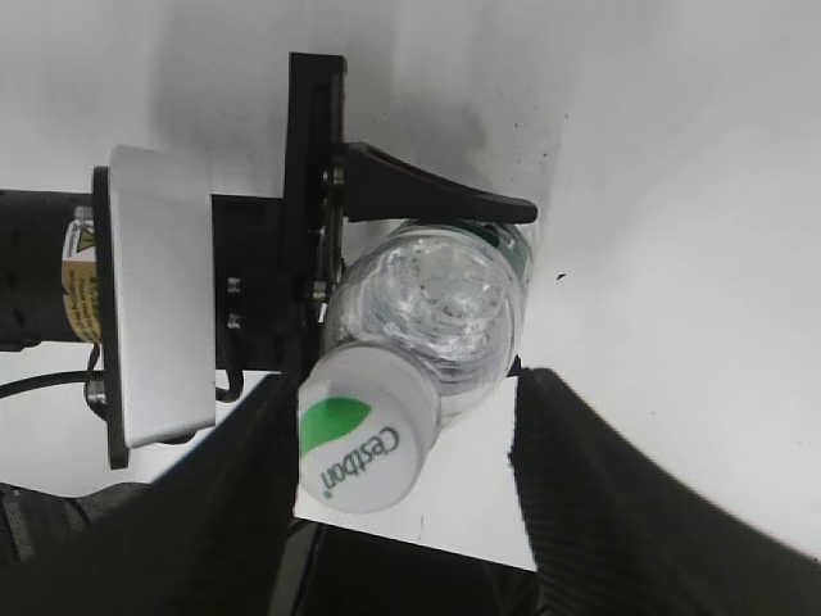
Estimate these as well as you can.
The sideways correction needed to align the end effector with the white cap at x=368, y=404 is 8 millimeters left.
The horizontal offset in the image from the tool tip to the bottle at x=426, y=313 is 7 millimeters right.
The approach-axis offset between the TCP and the bottle at x=426, y=313 is 69 millimeters.
